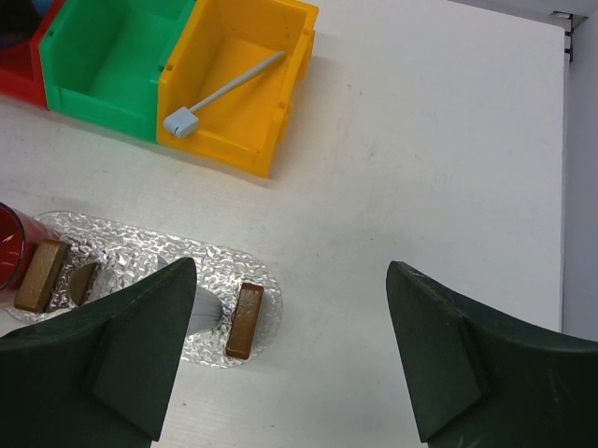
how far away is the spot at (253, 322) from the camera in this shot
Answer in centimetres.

29.1 centimetres

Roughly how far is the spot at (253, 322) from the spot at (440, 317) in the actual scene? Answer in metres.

0.217 metres

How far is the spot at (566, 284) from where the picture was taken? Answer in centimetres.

42.3 centimetres

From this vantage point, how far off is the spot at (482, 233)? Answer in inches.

16.2 inches

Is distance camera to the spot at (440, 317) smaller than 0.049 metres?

nope

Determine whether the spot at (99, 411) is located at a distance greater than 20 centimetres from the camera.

nope

